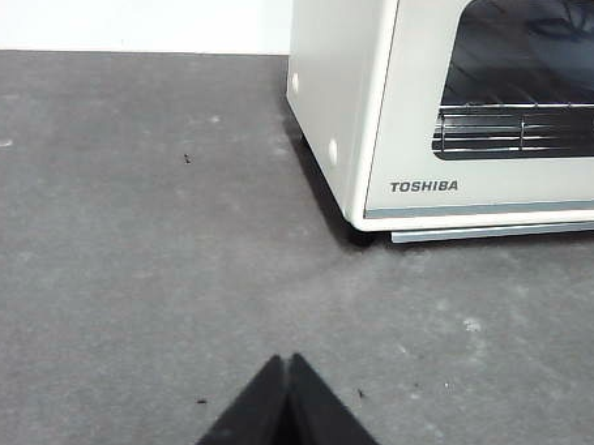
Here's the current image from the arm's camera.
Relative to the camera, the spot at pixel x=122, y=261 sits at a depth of 35.1 centimetres.
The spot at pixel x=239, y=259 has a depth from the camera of 36.2 centimetres.
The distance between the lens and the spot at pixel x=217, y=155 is 48.0 centimetres.
